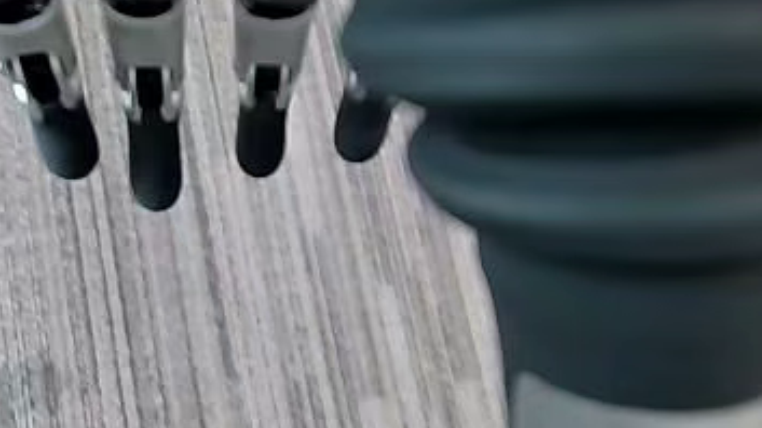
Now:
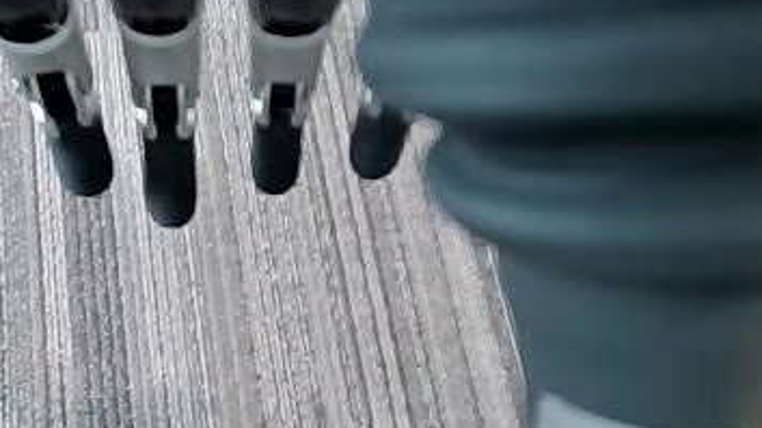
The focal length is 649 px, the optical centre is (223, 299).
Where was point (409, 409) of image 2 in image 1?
[131, 362]
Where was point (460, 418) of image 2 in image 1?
[176, 368]
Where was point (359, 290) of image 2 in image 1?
[92, 255]
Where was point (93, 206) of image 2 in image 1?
out of view
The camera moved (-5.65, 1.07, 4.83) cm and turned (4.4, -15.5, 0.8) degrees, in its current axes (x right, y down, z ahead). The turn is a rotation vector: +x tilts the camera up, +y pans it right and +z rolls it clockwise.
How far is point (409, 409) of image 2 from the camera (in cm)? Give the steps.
Same point in image 1: (131, 362)
Lens distortion: small
Corrected for the turn = (131, 362) rotated by (-4.4, 15.5, -0.8) degrees = (309, 413)
Disparity in x = 309 − 409 = -100 px
Pixels from centre = 309 − 223 = 86 px
Depth = (focal length × move right − pixels from centre × move ahead) ÷ disparity = (649 × (-5.65) − 86 × 4.83) ÷ (-100) = (-3666.85 − 415.38) ÷ (-100) = -4082.23 ÷ (-100) = 40.8 cm
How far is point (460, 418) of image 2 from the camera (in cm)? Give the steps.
Same point in image 1: (176, 368)
Lens distortion: small
Corrected for the turn = (176, 368) rotated by (-4.4, 15.5, -0.8) degrees = (355, 420)
Disparity in x = 355 − 460 = -105 px
Pixels from centre = 355 − 223 = 132 px
Depth = (focal length × move right − pixels from centre × move ahead) ÷ disparity = (649 × (-5.65) − 132 × 4.83) ÷ (-105) = (-3666.85 − 637.56) ÷ (-105) = -4304.41 ÷ (-105) = 41.0 cm
